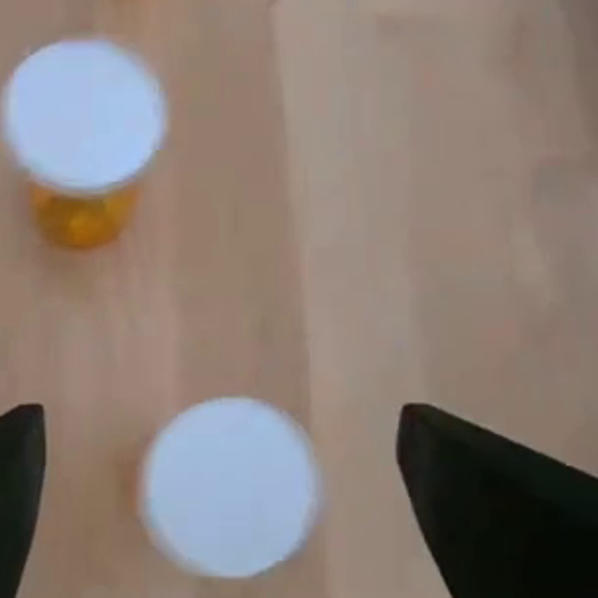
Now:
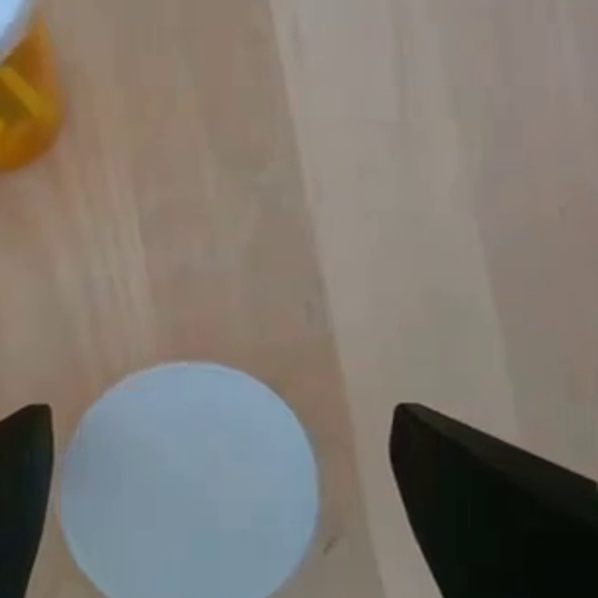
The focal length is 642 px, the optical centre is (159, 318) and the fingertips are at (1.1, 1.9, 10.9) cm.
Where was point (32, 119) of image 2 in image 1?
[106, 215]
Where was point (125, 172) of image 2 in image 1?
[169, 264]
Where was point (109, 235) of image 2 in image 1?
[153, 307]
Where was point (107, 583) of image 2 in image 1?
[184, 545]
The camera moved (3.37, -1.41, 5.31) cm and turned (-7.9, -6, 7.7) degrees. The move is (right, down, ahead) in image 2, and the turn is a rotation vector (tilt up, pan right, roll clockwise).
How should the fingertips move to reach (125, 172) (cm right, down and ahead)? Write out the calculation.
In image 1: (169, 264)
Lens distortion: small
Corrected for the turn = (169, 264) rotated by (7.9, 6, -7.7) degrees = (224, 167)
Shift in x = 224 − 125 = 99 px
Pixels from centre = 224 − 159 = 65 px
Depth = (focal length × move right − pixels from centre × move ahead) ÷ shift = (642 × 3.37 − 65 × 5.31) ÷ 99 = (2163.54 − 345.15) ÷ 99 = 1818.39 ÷ 99 = 18.4 cm
Right of the camera = (x − centre x) × depth ÷ focal length = (125 − 159) × 18.4 ÷ 642 = -1.0 cm
Down from the camera = (y − centre y) × depth ÷ focal length = (172 − 318) × 18.4 ÷ 642 = -4.2 cm
From the fingertips = (right, down, depth) − fingertips = (-1.0, -4.2, 18.4) − (1.1, 1.9, 10.9) = (-2.1, -6.1, 7.5) cm
Between the fingers? no
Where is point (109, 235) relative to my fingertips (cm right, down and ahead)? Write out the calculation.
In image 1: (153, 307)
Lens distortion: small
Corrected for the turn = (153, 307) rotated by (7.9, 6, -7.7) degrees = (213, 214)
Shift in x = 213 − 109 = 104 px
Pixels from centre = 213 − 159 = 54 px
Depth = (focal length × move right − pixels from centre × move ahead) ÷ shift = (642 × 3.37 − 54 × 5.31) ÷ 104 = (2163.54 − 286.74) ÷ 104 = 1876.8 ÷ 104 = 18.0 cm
Right of the camera = (x − centre x) × depth ÷ focal length = (109 − 159) × 18.0 ÷ 642 = -1.4 cm
Down from the camera = (y − centre y) × depth ÷ focal length = (235 − 318) × 18.0 ÷ 642 = -2.3 cm
From the fingertips = (right, down, depth) − fingertips = (-1.4, -2.3, 18.0) − (1.1, 1.9, 10.9) = (-2.5, -4.2, 7.1) cm
Between the fingers? no
